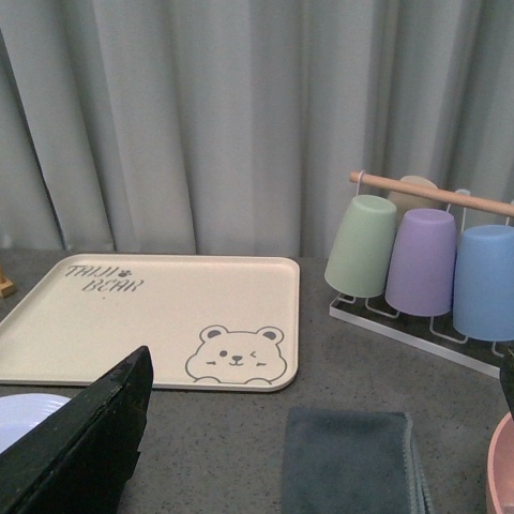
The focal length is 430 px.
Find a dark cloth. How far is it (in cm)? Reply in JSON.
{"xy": [353, 467], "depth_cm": 37.1}
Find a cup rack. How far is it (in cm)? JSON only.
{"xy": [454, 196], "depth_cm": 48.6}
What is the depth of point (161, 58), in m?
0.563
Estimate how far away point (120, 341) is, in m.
0.531
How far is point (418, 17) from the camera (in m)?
0.565
